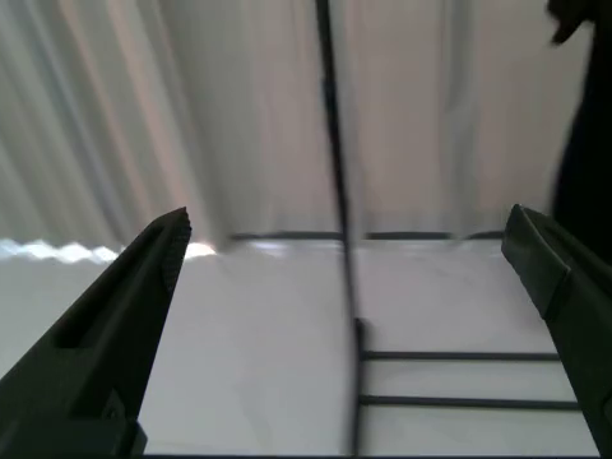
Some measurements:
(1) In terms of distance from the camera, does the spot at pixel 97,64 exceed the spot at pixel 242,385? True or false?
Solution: True
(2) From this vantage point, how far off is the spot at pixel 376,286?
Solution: 4.6ft
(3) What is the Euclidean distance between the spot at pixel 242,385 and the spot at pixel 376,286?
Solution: 1.8ft
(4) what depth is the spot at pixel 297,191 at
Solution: 5.4ft
